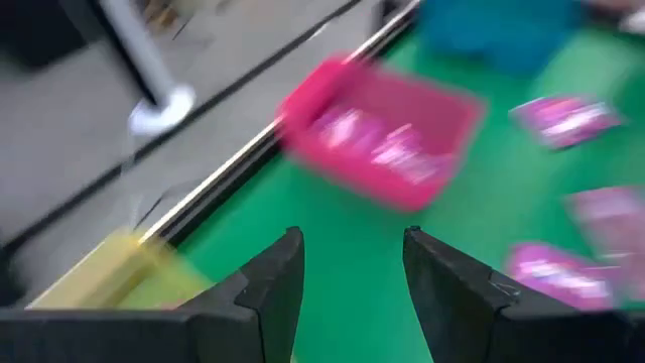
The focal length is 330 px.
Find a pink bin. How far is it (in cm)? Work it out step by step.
Pixel: (346, 85)
Opposite edges: (348, 184), (396, 73)
Size in the image = √((396 - 348)² + (184 - 73)²) = 121 px
True size ≈ 13.6 cm
Distance from the camera = focal length × true size / size in the image = 330 × 13.6 / 121 = 37.1 cm
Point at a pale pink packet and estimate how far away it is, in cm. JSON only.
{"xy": [565, 120], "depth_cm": 38.9}
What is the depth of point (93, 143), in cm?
155.0
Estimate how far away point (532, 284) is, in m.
0.28
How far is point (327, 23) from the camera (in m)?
2.10
